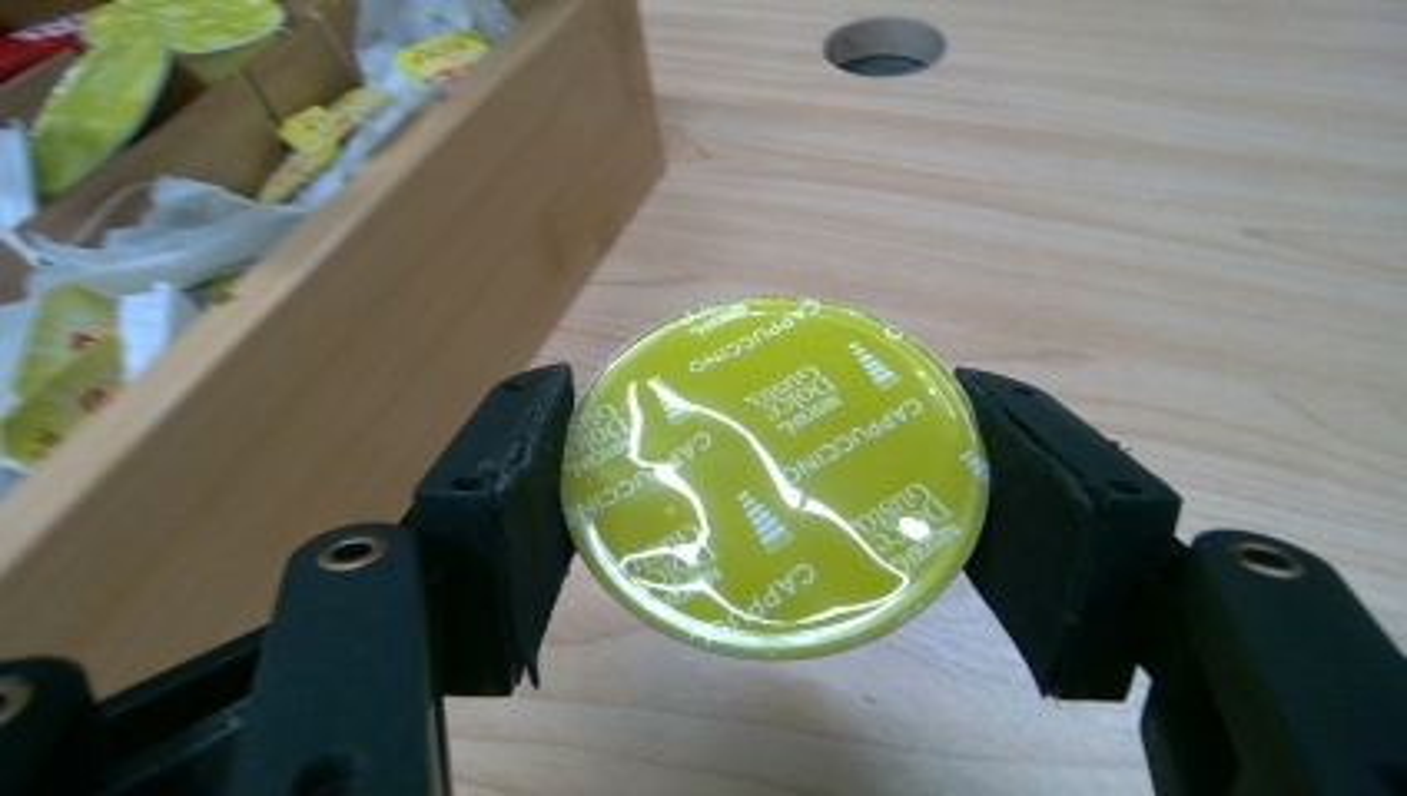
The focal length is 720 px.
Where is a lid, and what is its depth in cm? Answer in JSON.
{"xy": [774, 465], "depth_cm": 7.9}
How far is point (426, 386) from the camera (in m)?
0.18
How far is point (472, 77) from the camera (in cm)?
17.3
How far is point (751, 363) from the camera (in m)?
0.09
